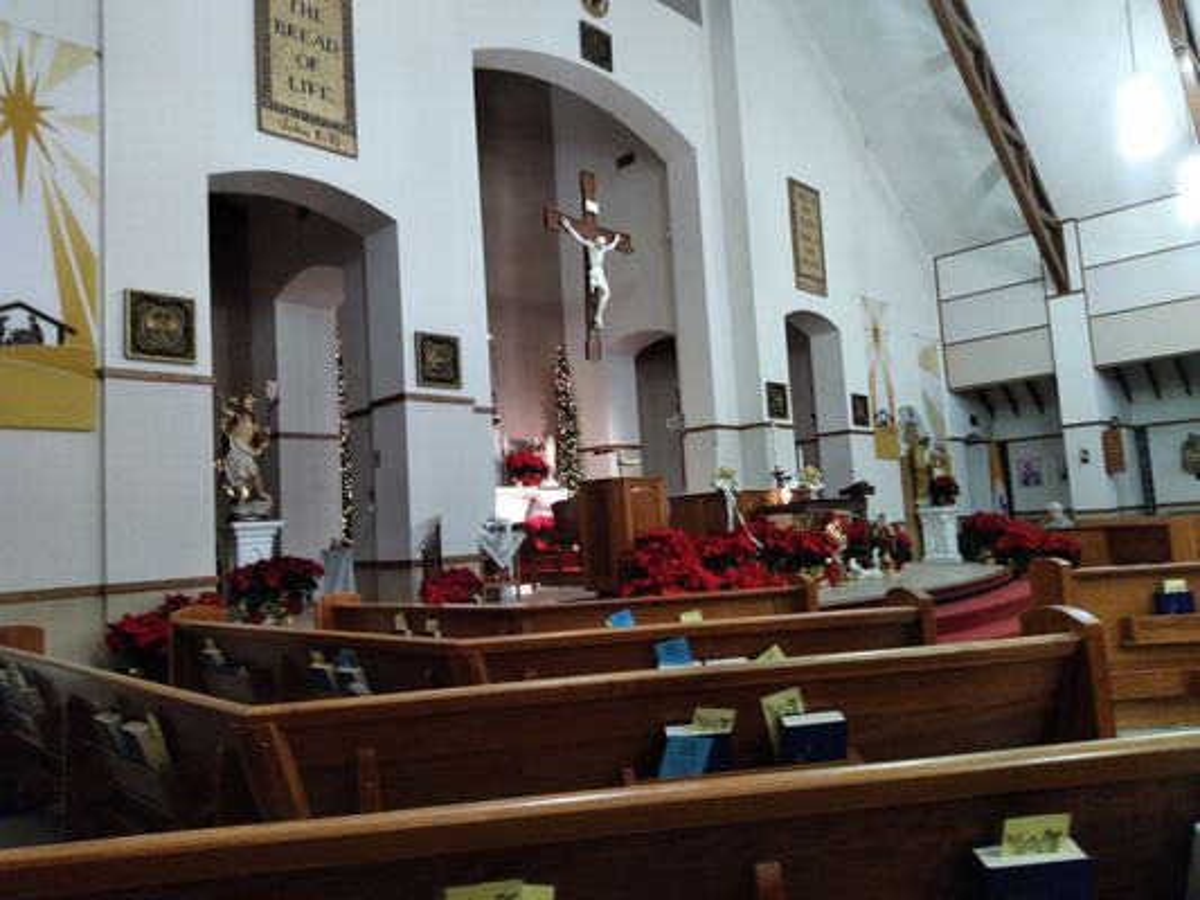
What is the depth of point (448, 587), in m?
5.035
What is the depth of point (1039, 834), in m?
0.989
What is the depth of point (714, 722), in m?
1.489
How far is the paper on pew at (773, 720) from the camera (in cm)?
151.1
